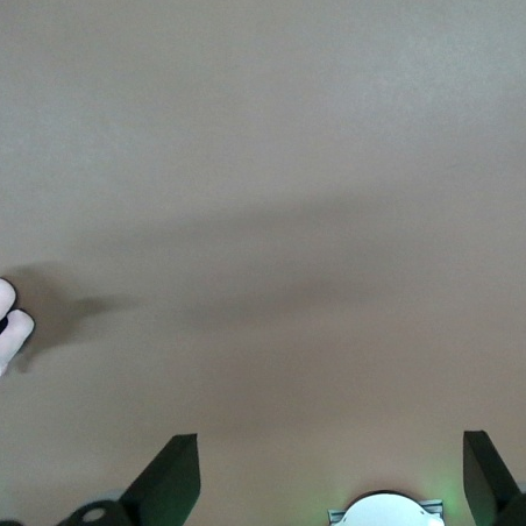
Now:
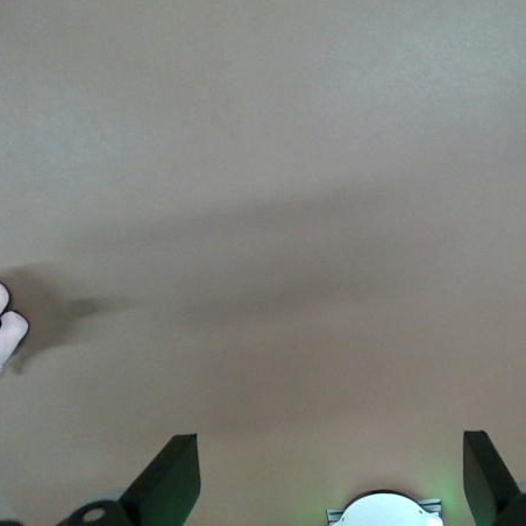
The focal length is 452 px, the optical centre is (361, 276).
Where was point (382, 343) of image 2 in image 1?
[385, 344]
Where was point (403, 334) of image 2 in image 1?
[406, 335]
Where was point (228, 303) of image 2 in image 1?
[233, 302]
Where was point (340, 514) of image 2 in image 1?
[342, 515]
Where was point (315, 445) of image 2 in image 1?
[318, 445]
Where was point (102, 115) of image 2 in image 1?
[111, 116]
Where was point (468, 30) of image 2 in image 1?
[472, 35]
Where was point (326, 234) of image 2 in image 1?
[331, 235]
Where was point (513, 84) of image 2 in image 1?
[517, 88]
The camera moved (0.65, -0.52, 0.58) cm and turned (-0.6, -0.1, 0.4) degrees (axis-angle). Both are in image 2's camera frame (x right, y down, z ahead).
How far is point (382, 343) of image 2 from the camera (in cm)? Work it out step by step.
In image 1: (385, 344)
Lens distortion: small
Corrected for the turn = (385, 344) rotated by (0.6, 0.1, -0.4) degrees = (386, 339)
Parallax in x = 386 − 382 = 4 px, too small to triangulate
Depth by eye ≈ 62.8 cm
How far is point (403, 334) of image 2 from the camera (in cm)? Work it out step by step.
In image 1: (406, 335)
Lens distortion: small
Corrected for the turn = (406, 335) rotated by (0.6, 0.1, -0.4) degrees = (407, 330)
Parallax in x = 407 − 403 = 4 px, too small to triangulate
Depth by eye ≈ 62.3 cm
